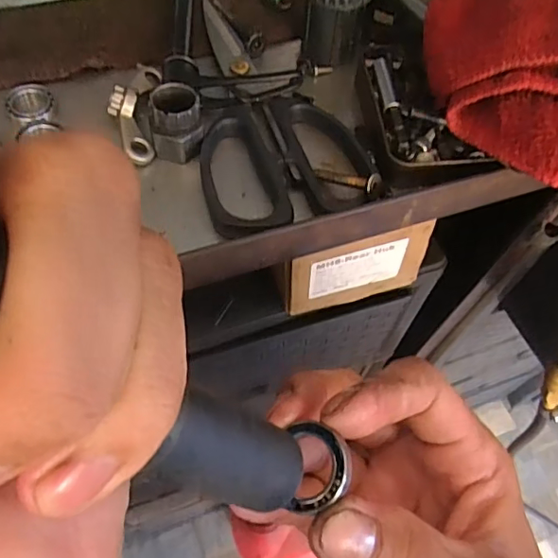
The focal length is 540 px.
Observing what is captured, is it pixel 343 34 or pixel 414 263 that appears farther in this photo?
pixel 414 263

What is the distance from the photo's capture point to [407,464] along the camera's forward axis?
0.205 meters

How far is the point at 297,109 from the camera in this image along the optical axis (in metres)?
0.278

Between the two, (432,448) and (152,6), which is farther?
(152,6)

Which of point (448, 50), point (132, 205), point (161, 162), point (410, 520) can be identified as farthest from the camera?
point (161, 162)

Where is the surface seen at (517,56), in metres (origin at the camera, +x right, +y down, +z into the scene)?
(0.097, -0.091, 0.219)

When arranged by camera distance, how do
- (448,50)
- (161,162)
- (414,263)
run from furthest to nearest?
1. (414,263)
2. (161,162)
3. (448,50)

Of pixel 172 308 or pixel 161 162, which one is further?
pixel 161 162

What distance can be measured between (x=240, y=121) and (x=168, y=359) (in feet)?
0.686

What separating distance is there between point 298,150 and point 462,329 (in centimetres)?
36.2

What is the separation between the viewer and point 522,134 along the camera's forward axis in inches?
8.67

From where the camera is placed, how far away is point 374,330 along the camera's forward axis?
0.430m

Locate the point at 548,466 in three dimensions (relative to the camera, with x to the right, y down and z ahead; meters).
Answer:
(0.541, 0.377, 1.080)

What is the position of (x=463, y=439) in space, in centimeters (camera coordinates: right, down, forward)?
(6.5, 5.7, 19.0)

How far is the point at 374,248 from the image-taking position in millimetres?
309

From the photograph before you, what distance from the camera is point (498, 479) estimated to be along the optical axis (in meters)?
0.189

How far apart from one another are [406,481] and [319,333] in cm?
19.9

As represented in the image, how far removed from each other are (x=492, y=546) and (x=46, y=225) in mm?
170

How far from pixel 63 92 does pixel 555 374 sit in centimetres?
38.4

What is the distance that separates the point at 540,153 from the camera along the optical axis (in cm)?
21.6

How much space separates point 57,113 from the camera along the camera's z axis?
0.920 ft

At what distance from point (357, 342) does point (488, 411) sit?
2.745 ft

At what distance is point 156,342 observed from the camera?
0.081m
